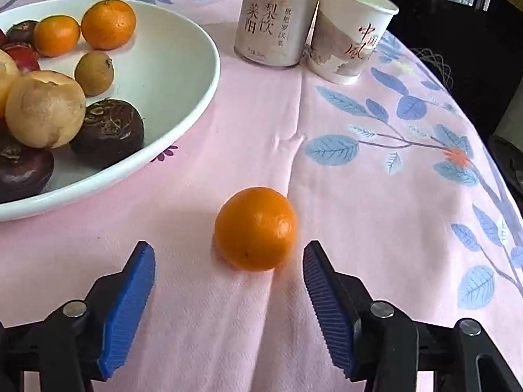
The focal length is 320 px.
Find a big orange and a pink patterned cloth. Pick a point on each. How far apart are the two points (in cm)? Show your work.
Big orange: pixel (255, 229), depth ≈ 12.6 cm
Pink patterned cloth: pixel (229, 389), depth ≈ 10.2 cm
Offset in the image plane ≈ 6.3 cm
Depth offset = 12.6 - 10.2 = 2.4 cm
Total distance = sqrt(offset in the image plane^2 + depth offset^2) = sqrt(6.3^2 + 2.4^2) = 6.7 cm
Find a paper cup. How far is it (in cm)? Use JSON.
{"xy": [352, 16], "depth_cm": 22.2}
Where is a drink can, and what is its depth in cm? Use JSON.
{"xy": [280, 0], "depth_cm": 22.9}
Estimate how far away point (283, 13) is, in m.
0.236
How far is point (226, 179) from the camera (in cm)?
17.6
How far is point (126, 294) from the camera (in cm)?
8.3
